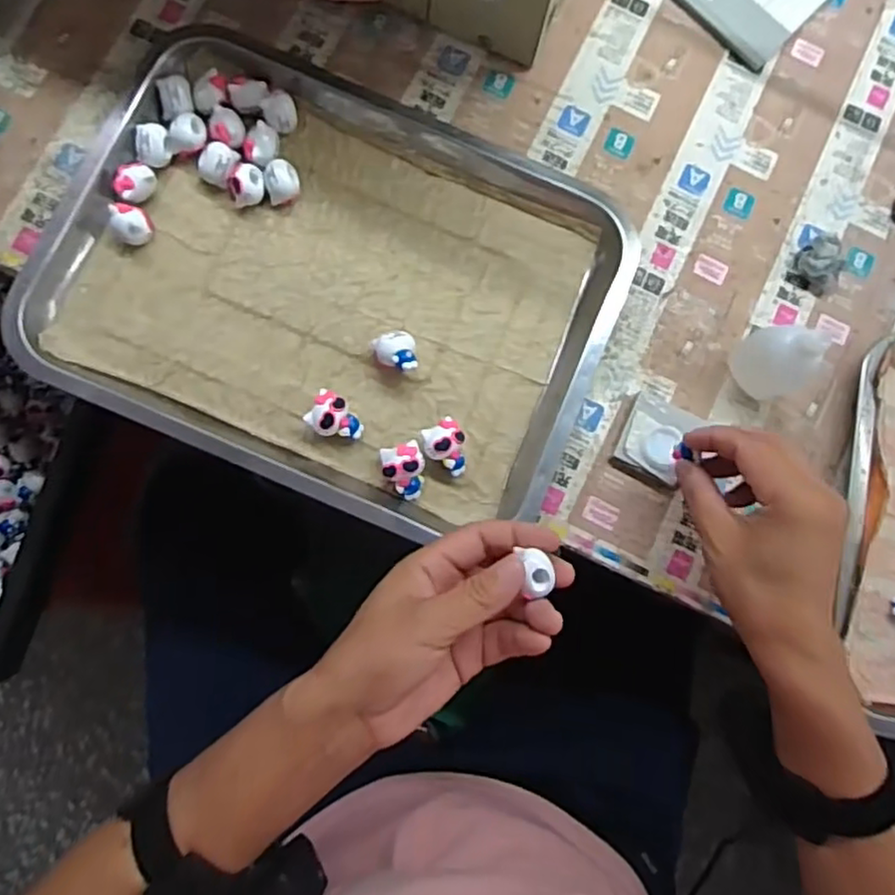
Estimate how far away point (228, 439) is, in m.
0.424
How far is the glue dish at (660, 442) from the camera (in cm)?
44.9
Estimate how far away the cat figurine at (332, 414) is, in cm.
42.2
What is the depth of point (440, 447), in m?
0.416
